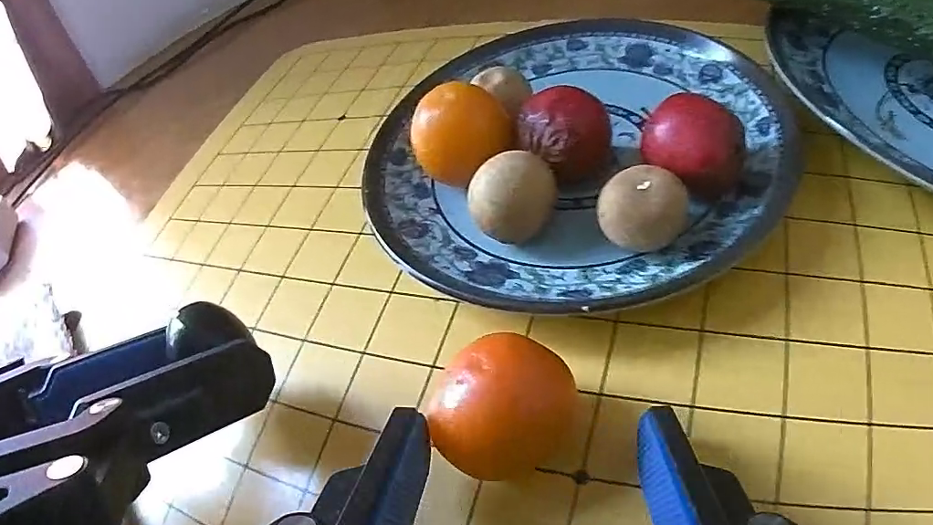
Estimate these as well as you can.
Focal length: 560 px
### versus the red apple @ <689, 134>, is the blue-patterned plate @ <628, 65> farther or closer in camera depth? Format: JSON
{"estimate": "farther"}

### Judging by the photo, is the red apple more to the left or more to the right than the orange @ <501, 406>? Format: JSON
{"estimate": "right"}

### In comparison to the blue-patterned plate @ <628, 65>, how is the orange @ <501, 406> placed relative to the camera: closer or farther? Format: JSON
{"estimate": "closer"}

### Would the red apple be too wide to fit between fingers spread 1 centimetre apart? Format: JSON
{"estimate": true}

